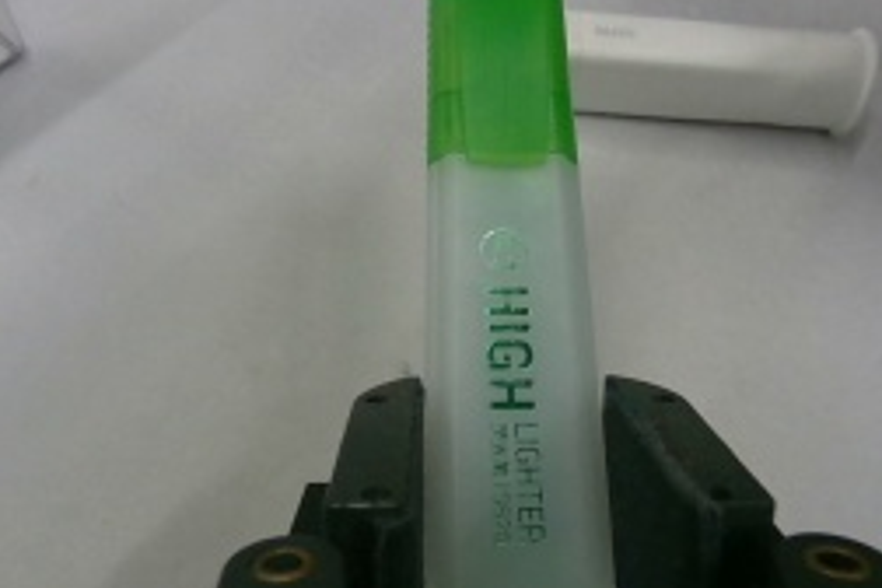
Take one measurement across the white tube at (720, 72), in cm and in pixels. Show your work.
Actual span ≈ 2.4 cm
Edge pixels: (717, 120), (723, 25)
Span in the image = √((723 - 717)² + (120 - 25)²) = 95 px
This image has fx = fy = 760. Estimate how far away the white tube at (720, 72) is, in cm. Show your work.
Distance = focal length × actual span / span in the image = 760 × 2.4 / 95 = 19.2 cm
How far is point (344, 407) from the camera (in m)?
0.162
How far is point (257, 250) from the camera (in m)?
0.180
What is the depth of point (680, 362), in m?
0.175
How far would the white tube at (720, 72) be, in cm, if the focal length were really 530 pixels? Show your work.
Distance = focal length × actual span / span in the image = 530 × 2.4 / 95 = 13.4 cm
